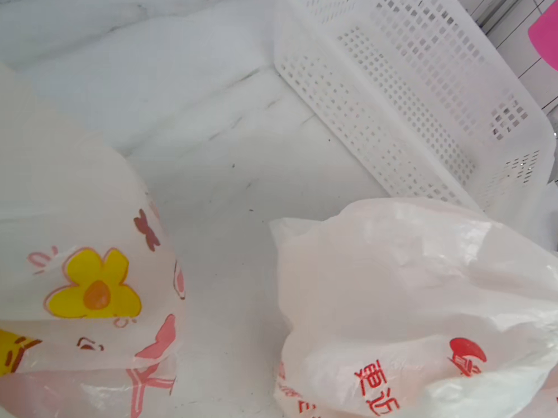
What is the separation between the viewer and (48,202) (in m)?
0.177

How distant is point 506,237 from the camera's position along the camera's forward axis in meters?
0.137

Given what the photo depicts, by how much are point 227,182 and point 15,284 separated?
212 millimetres

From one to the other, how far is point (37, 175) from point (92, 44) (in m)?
0.225

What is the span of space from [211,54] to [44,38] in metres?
0.128

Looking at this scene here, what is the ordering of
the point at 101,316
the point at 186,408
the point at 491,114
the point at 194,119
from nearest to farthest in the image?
the point at 101,316
the point at 186,408
the point at 194,119
the point at 491,114

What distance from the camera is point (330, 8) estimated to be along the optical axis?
47.8 centimetres

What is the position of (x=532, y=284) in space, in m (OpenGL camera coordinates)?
(0.098, -0.027, -0.126)

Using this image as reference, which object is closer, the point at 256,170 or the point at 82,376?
the point at 82,376

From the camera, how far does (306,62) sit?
385 mm

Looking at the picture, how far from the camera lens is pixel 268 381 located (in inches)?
11.74

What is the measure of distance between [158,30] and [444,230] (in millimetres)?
351

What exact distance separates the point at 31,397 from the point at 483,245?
0.219 m

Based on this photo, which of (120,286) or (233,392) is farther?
(233,392)

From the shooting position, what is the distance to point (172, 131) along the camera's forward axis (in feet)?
1.191

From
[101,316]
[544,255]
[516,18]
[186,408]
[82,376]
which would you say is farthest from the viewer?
[516,18]

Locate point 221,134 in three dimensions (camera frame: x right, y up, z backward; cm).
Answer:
(-4.8, 6.3, -38.1)

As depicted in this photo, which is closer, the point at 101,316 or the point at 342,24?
the point at 101,316

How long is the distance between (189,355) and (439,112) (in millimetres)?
449

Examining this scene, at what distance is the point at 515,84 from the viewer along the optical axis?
464mm

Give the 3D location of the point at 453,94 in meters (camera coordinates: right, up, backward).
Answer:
(0.250, 0.155, -0.512)

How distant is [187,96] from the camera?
38.6 centimetres

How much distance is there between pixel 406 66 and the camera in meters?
0.534
